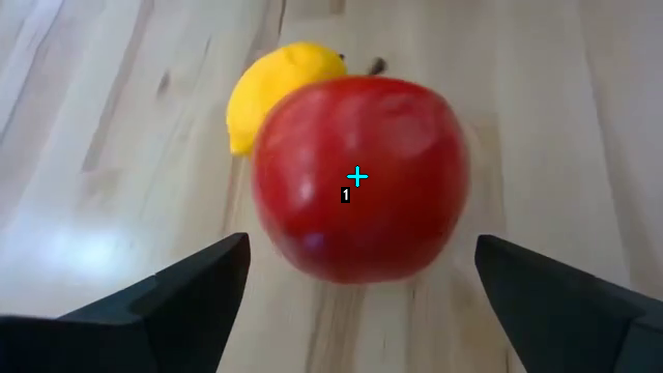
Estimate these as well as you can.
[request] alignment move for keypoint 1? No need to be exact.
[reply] Left 0 cm; up 3 cm
